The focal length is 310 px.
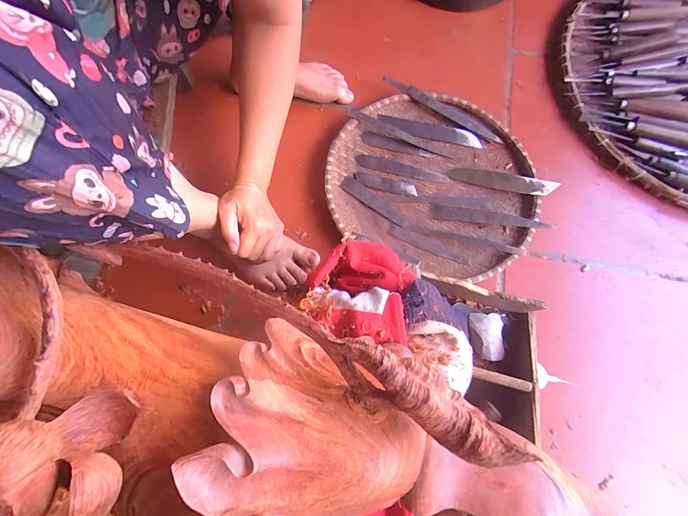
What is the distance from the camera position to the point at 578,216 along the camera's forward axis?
492 millimetres

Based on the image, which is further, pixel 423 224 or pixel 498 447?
pixel 423 224

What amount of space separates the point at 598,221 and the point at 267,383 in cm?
56.2

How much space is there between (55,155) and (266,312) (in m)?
0.348

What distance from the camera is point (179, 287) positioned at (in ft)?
1.568

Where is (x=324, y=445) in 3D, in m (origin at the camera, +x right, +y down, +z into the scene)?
(-0.010, 0.100, 0.164)

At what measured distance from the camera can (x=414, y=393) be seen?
15.3cm

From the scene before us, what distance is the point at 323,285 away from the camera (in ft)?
1.112

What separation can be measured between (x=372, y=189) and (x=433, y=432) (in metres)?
0.411

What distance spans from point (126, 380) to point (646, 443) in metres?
0.617

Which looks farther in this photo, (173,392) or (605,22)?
(605,22)

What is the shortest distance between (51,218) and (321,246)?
1.139 ft

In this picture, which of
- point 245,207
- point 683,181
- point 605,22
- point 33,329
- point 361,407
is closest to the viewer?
point 361,407

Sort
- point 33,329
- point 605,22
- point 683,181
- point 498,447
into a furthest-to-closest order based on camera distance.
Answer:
1. point 605,22
2. point 683,181
3. point 33,329
4. point 498,447

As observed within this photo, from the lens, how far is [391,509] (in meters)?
0.259

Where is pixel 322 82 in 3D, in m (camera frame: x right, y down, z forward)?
(-0.037, -0.302, 0.532)

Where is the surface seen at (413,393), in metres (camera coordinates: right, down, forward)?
(0.034, 0.067, 0.154)

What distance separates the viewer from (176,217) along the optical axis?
241mm

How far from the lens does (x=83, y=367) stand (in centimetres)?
20.0

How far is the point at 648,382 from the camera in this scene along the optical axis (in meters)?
0.441

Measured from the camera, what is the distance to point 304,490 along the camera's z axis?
6.22 inches

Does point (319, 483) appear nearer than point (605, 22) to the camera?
Yes

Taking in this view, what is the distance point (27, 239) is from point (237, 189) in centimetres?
25.5
